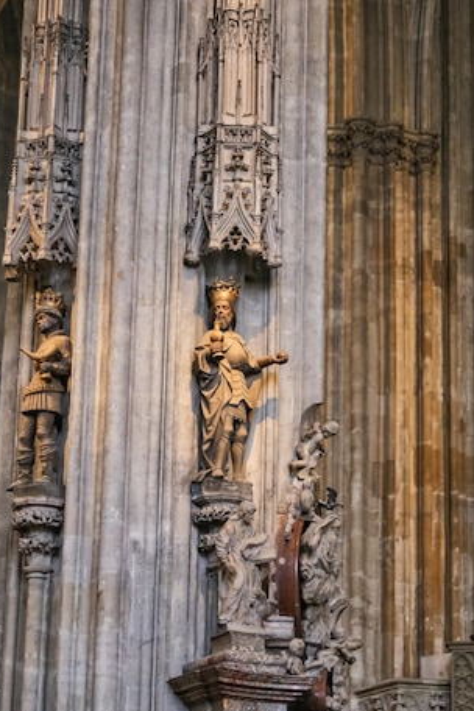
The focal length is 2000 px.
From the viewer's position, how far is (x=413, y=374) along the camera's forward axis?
69.0ft

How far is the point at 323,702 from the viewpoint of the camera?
11897 millimetres

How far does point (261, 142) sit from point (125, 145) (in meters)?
0.88

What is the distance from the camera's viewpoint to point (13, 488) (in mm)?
12566

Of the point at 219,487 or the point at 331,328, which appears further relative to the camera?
the point at 331,328

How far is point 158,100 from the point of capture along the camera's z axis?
1305cm

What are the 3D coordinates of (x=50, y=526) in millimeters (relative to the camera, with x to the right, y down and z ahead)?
(-1153, 1057, 12353)

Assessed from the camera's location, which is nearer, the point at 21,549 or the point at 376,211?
the point at 21,549

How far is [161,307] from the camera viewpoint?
41.4ft

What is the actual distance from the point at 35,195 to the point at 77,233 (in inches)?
16.5

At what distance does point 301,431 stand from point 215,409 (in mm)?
677

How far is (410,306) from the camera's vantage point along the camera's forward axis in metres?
21.2

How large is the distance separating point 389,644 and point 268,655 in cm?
869

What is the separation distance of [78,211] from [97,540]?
222 centimetres

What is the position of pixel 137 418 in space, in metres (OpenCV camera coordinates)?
(-0.61, 0.39, 12.39)

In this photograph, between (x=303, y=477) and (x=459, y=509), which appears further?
(x=459, y=509)

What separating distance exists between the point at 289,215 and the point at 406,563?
8.04m

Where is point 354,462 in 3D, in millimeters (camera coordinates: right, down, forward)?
(1202, 1090, 20424)

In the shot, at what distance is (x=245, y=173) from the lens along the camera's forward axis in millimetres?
12758

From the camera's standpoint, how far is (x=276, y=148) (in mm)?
12923

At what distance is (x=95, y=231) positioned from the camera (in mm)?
12777
